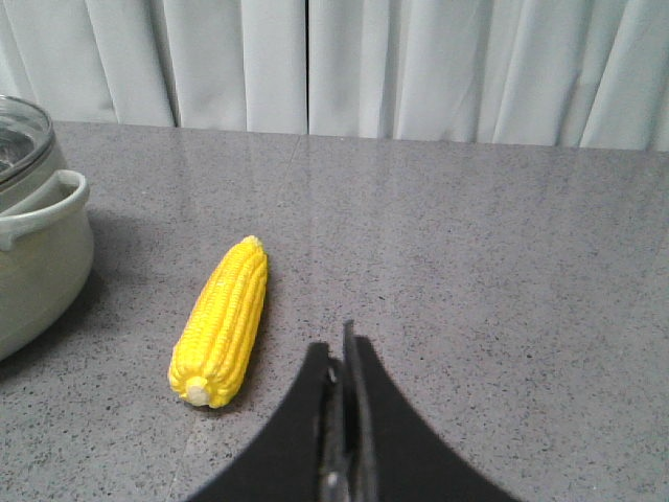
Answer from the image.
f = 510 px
(1) Hey, how wide's the corn?
Solution: 4.8 cm
(2) What is the true 3D distance from the pot seen at (45, 229) to the corn seen at (212, 350)?
Solution: 14.5 cm
